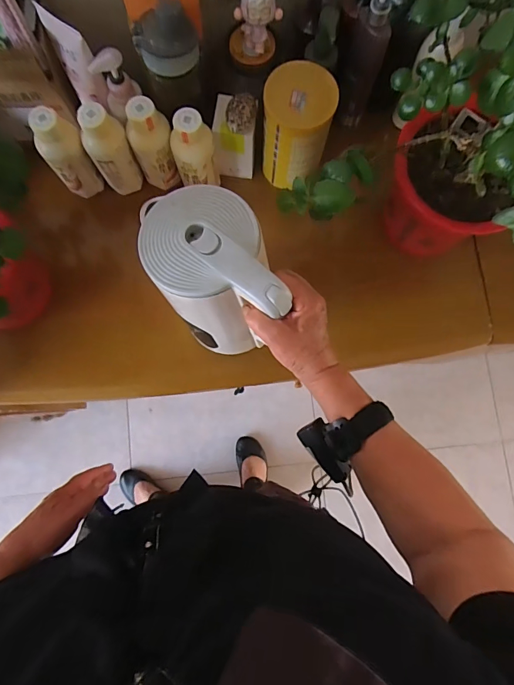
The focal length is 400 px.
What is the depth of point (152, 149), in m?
0.58
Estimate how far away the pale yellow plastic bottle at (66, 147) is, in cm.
60.5
